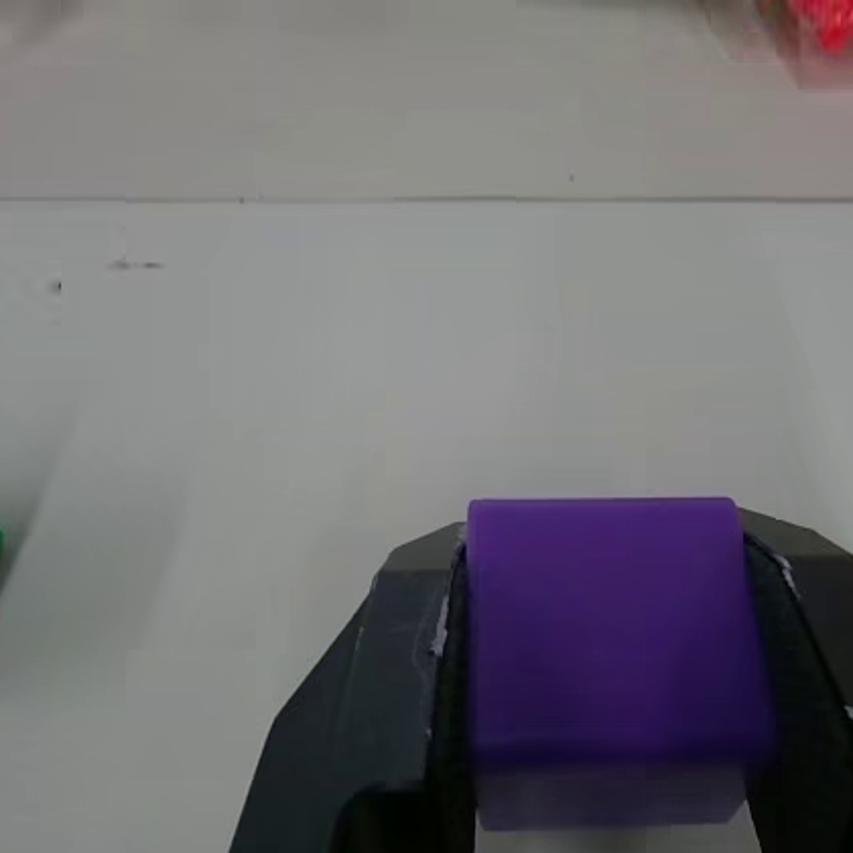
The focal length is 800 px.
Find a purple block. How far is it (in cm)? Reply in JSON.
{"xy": [610, 652], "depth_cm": 7.3}
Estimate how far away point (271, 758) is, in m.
0.061
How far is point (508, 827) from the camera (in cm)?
8.5
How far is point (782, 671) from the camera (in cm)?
7.0
